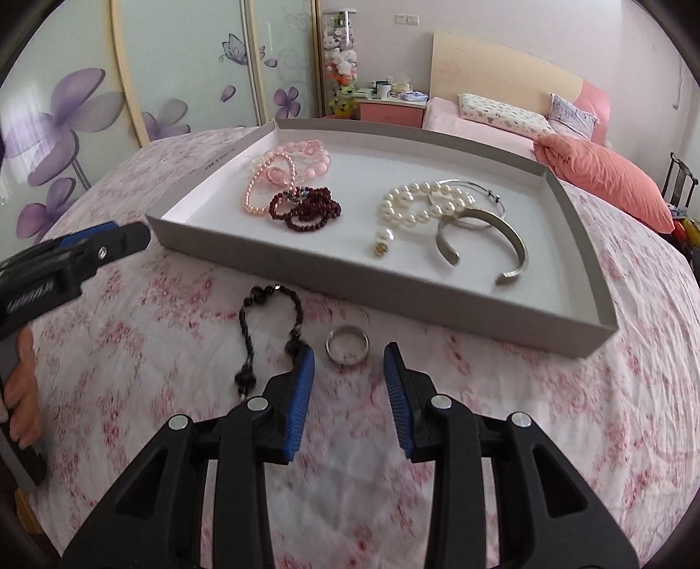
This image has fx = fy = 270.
Compared with the shallow grey tray seen at x=385, y=280, the spot at pixel x=292, y=169 is farther from the lens by 93 mm.
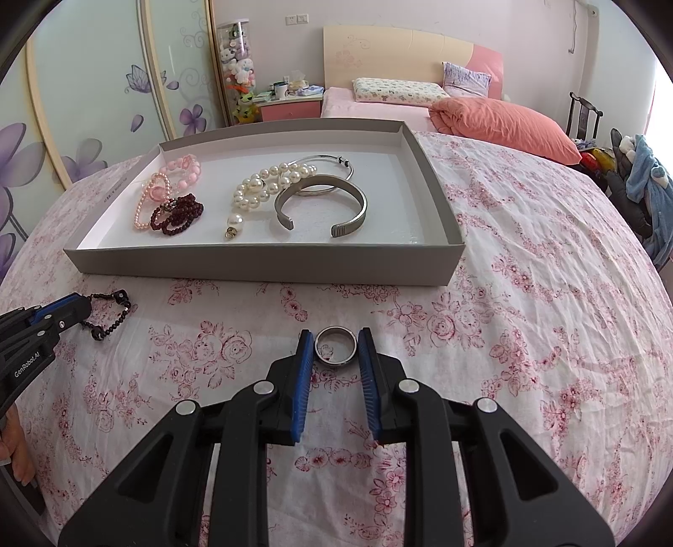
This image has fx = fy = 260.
Compared with the spot at pixel x=266, y=182, the spot at pixel x=217, y=85 is farther from the lens by 1307 mm.
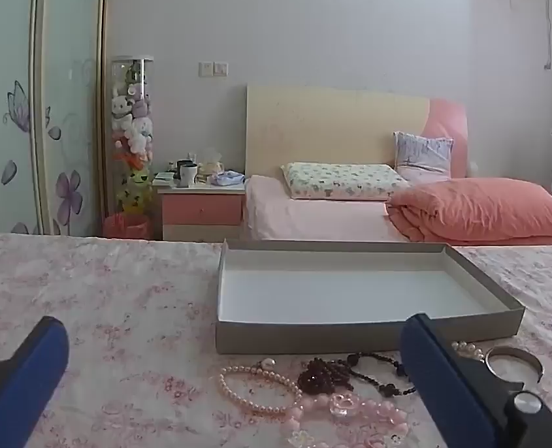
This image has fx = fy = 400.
Compared with the spot at pixel x=405, y=381, the spot at pixel x=539, y=139 is farther from the lens by 2317 mm.
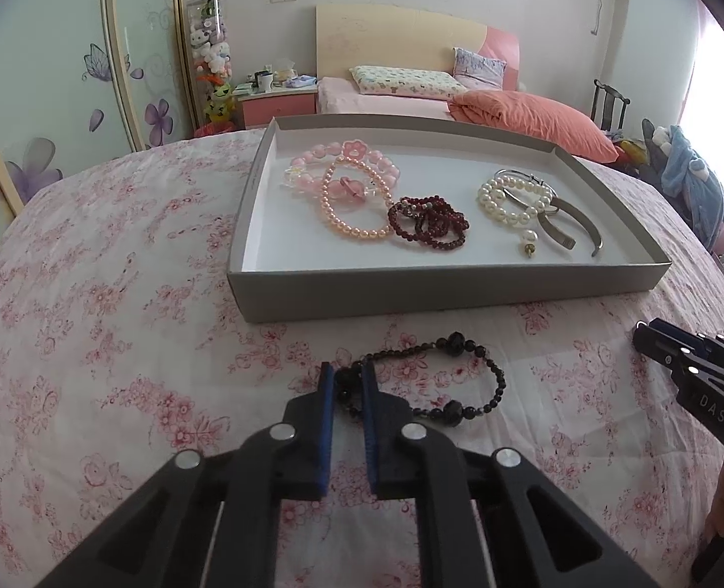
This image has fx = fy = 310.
Compared with the spot at pixel x=289, y=315, the orange quilt seen at x=523, y=112 is farther from the lens by 758 mm.
